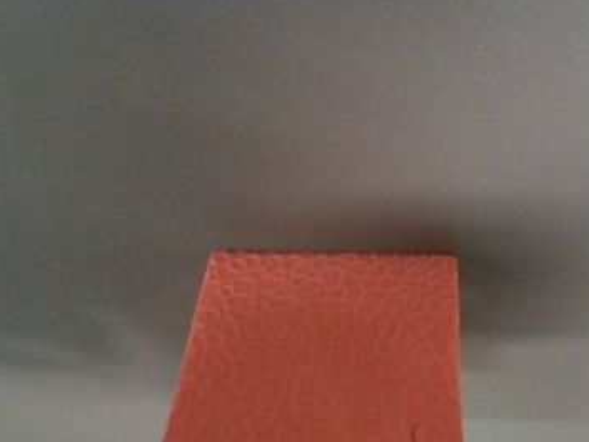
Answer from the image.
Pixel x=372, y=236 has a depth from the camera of 0.15 meters.
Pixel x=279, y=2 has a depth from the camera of 0.12 meters.
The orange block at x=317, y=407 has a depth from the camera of 0.13 meters.
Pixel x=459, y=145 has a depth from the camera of 0.13 meters.
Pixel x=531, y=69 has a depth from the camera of 0.12 meters.
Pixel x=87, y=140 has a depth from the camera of 0.15 meters.
